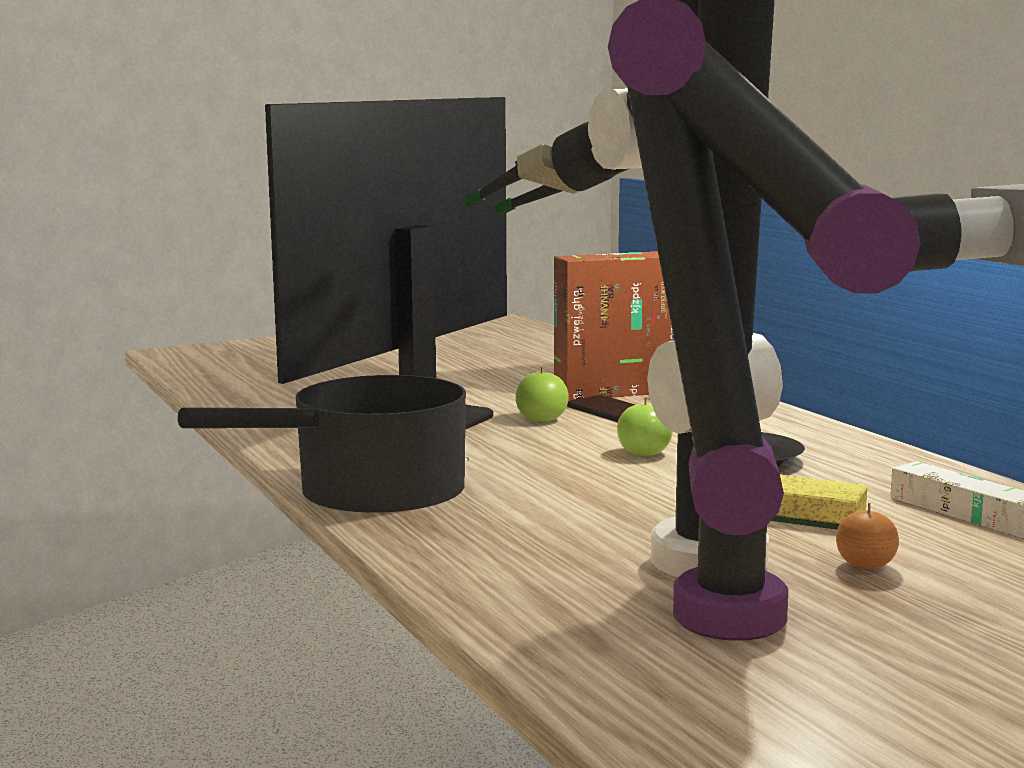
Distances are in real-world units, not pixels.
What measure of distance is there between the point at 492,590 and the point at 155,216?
8.698ft

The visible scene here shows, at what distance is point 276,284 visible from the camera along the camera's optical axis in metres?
1.588

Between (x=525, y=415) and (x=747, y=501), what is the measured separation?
2.508ft

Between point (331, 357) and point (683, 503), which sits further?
point (331, 357)

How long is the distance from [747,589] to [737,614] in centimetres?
2.9

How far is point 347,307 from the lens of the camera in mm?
1709

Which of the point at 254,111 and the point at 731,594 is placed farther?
the point at 254,111

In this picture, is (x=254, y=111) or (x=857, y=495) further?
(x=254, y=111)

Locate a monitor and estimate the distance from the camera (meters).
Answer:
[384,230], 1.761 meters

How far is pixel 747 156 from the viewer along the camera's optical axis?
104.2 centimetres

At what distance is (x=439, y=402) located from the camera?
1.638m

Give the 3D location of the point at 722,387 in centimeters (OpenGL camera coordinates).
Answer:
(17.8, -0.3, -111.8)

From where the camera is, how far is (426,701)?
310.9cm

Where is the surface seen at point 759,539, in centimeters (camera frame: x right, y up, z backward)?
(21.6, -13.6, -115.6)

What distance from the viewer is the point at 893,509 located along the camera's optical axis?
1494 millimetres

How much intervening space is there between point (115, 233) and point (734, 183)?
2.688 m

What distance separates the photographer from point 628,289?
199.0 cm

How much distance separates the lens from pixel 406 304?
1795mm

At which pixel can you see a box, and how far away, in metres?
(608, 322), 1.992 metres
